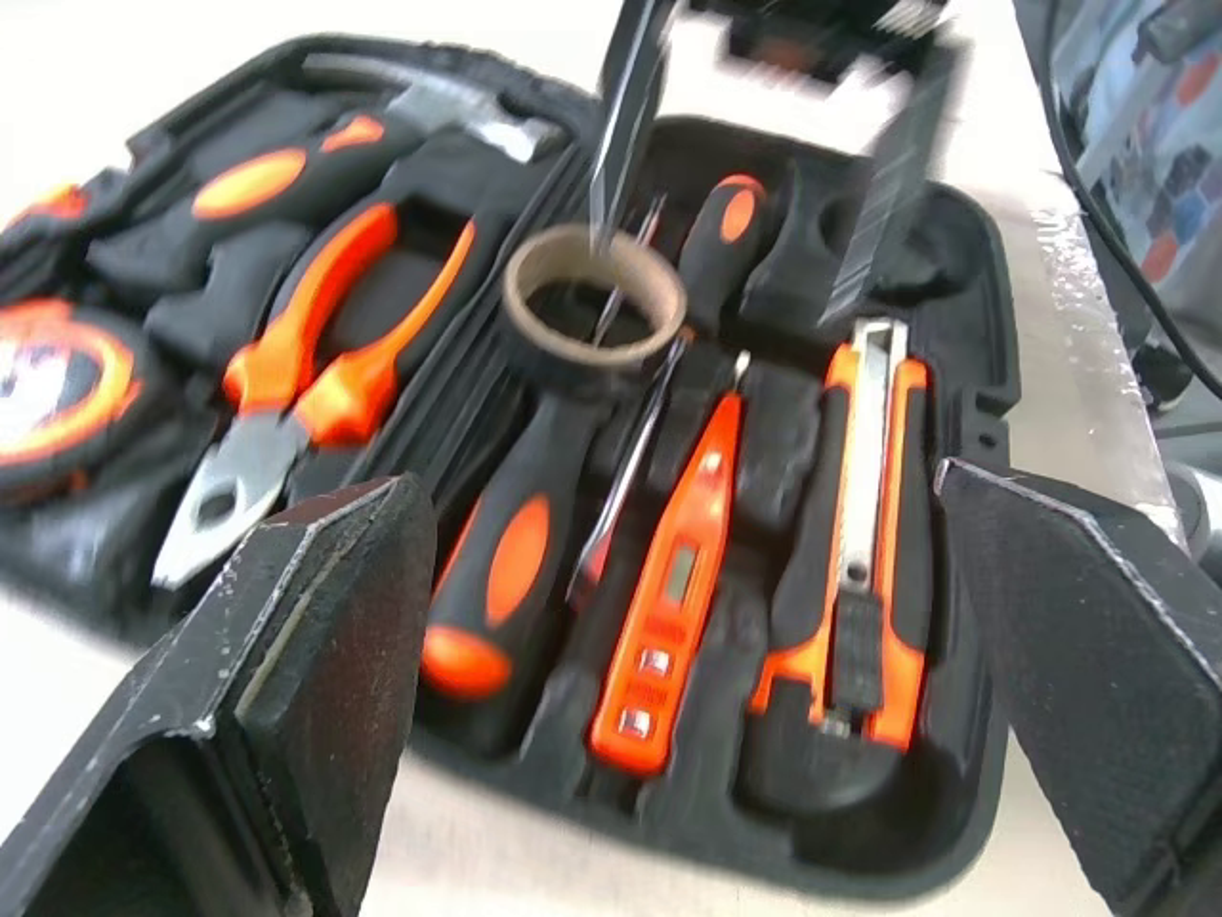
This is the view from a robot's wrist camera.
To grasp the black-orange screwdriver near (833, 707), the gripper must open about 0.033 m.
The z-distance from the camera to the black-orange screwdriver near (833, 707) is 0.164 m.
